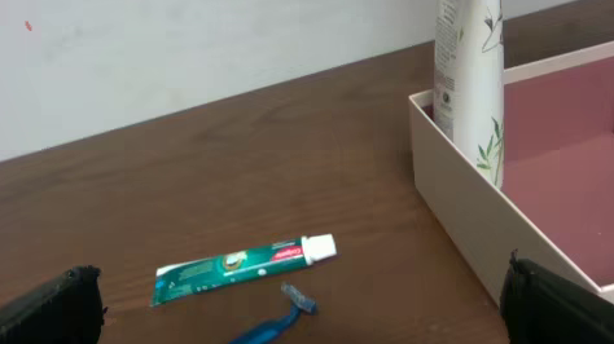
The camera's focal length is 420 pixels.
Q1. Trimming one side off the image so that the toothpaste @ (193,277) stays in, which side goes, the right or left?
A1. right

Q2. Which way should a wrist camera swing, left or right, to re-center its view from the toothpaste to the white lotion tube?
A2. right

